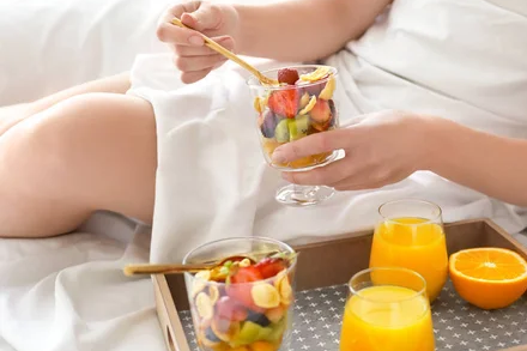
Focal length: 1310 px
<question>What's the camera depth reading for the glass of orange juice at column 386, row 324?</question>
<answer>roughly 1.11 meters</answer>
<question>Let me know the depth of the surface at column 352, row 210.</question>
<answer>roughly 1.36 meters</answer>
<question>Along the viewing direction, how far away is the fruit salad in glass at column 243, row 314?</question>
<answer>roughly 1.08 meters</answer>
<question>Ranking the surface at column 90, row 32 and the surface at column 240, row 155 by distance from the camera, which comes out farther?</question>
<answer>the surface at column 90, row 32</answer>
